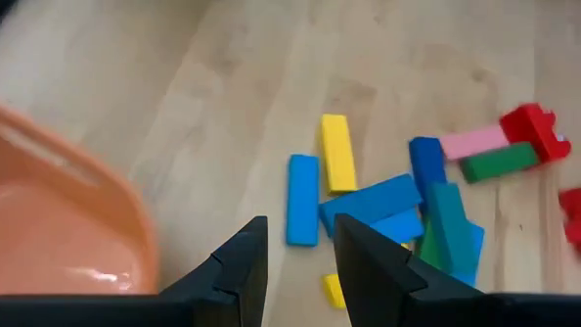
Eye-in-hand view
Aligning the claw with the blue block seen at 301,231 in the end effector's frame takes 14 mm to the right and 68 mm down.
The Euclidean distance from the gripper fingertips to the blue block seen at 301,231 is 142 mm.
